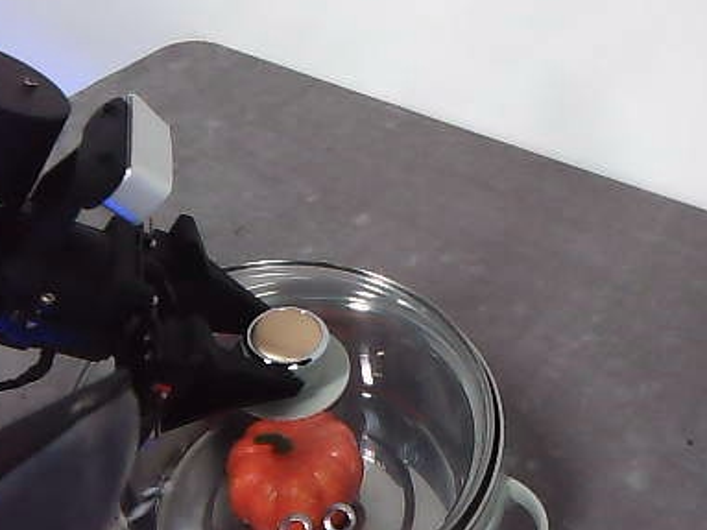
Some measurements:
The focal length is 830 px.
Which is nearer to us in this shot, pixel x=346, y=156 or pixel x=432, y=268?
Pixel x=432, y=268.
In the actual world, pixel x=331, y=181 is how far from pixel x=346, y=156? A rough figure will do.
5 centimetres.
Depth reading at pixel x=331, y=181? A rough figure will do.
87 centimetres.
